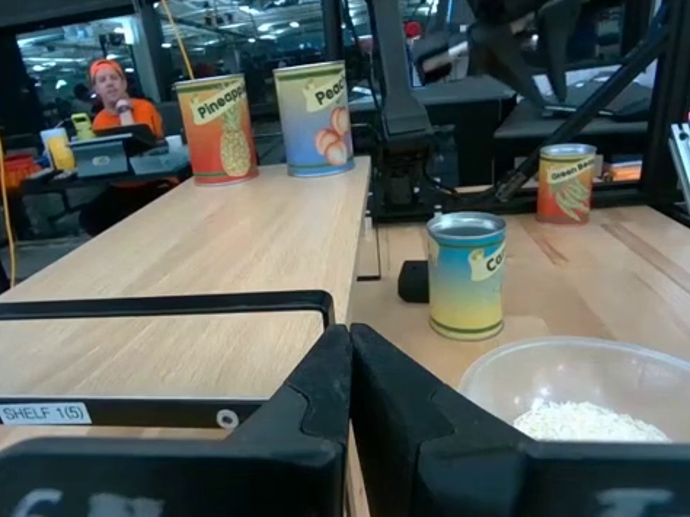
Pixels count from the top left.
Question: Would a 22 inches advance of the TCP along its approach vector fall short of the peach can seen at (315, 118)?
A: No B: Yes
Answer: A: No

Question: Please check if the fingers are aligned to the peach can seen at (315, 118) within 2 inches.
A: Yes B: No
Answer: A: Yes

Question: Compute the distance along the gripper's forward axis from the finger tips to the pineapple can seen at (220, 127).
A: 9.4 inches B: 6.1 inches C: 14.5 inches
Answer: C: 14.5 inches

Question: do i go right to grab the pineapple can seen at (220, 127)?
A: No B: Yes
Answer: A: No

Question: To line the tool tip up with the pineapple can seen at (220, 127), do you move up or down in the image?
A: up B: down
Answer: A: up

